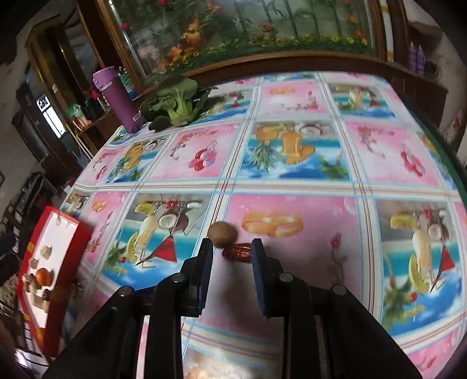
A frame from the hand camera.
[request] the round brown fruit at x=222, y=234 how wide
[reply] Something like 24 millimeters.
[request] Tell me the distance from the viewpoint to the round brown fruit at x=222, y=234.
[reply] 142 millimeters from the camera.
[request] What's the depth to the purple bottle at x=106, y=79?
[reply] 289 millimeters, roughly.
